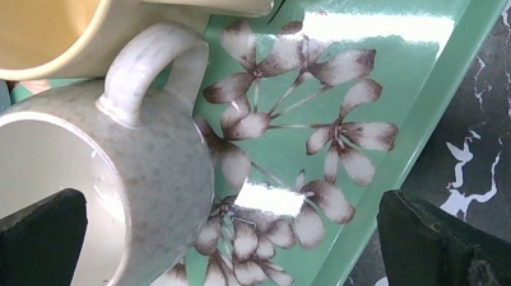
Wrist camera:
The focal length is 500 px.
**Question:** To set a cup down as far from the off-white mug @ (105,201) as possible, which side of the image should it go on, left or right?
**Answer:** Right

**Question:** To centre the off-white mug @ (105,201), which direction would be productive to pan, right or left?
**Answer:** Left

